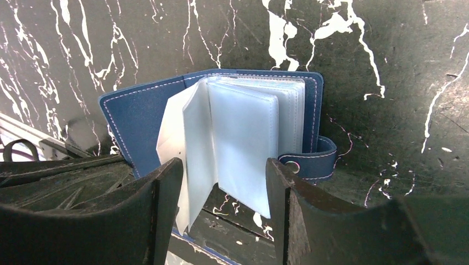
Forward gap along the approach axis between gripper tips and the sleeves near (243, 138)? 1.9 cm from the fingertips.
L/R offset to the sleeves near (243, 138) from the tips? Around 1.4 cm to the right.
